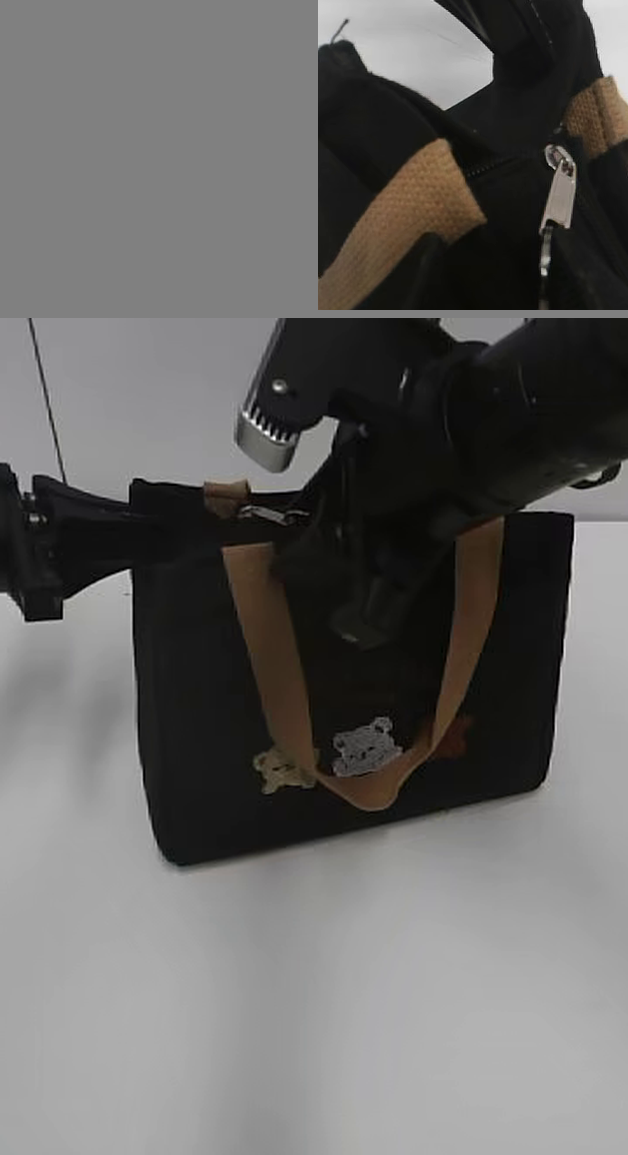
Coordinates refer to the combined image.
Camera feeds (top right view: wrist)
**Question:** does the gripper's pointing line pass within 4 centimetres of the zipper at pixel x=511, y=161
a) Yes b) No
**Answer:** a) Yes

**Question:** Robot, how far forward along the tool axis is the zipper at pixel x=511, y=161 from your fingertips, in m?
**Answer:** 0.010 metres

